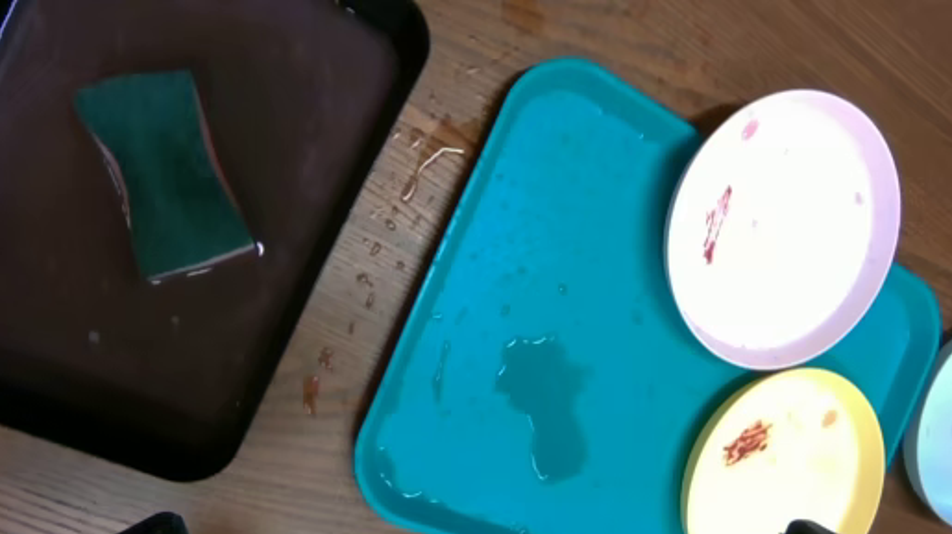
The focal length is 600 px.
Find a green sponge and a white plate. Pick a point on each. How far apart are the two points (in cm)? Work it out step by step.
Green sponge: at (163, 176), depth ≈ 28.5 cm
White plate: at (782, 226), depth ≈ 42.0 cm
Offset in the image plane ≈ 36.4 cm
Depth offset = 42.0 − 28.5 = 13.5 cm
Straight-line distance = √(offset in the image plane² + depth offset²) = √(36.4² + 13.5²) = 38.8 cm
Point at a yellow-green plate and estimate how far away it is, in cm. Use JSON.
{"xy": [782, 485], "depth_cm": 46.5}
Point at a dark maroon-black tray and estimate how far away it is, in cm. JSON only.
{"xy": [0, 351], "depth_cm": 29.5}
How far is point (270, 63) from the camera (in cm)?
31.6
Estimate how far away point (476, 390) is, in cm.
37.8
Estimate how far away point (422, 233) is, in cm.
35.7
